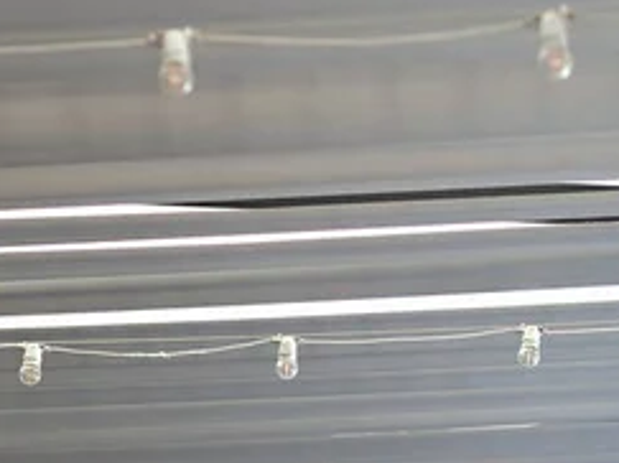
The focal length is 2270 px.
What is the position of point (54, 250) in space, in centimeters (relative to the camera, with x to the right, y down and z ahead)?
(-70, 5, 630)

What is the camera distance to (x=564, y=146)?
18.0 ft

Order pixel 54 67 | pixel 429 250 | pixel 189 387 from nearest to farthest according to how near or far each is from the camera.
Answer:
pixel 54 67
pixel 429 250
pixel 189 387

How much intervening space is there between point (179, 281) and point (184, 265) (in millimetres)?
128

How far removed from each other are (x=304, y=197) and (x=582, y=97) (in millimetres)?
961

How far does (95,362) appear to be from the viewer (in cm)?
719

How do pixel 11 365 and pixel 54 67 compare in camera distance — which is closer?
pixel 54 67

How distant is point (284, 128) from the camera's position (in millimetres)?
5301

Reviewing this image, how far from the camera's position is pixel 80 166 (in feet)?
18.2

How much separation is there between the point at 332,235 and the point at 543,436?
2398 millimetres

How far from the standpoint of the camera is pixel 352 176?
5602 millimetres

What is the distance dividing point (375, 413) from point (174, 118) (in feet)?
9.19

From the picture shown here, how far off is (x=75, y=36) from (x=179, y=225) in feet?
4.36

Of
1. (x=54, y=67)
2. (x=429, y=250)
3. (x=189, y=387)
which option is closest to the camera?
(x=54, y=67)

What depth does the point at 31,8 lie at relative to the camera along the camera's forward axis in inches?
185

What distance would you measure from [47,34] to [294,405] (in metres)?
3.16

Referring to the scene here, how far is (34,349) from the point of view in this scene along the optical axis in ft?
22.2

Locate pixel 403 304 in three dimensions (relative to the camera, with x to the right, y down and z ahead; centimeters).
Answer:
(29, 22, 696)

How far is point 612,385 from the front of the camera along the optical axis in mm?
7683

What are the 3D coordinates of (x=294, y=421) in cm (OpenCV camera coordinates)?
(-5, 66, 792)

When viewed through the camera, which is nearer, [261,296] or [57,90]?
[57,90]

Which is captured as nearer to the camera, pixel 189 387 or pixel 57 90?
pixel 57 90

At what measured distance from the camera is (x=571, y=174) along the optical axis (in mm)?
5627
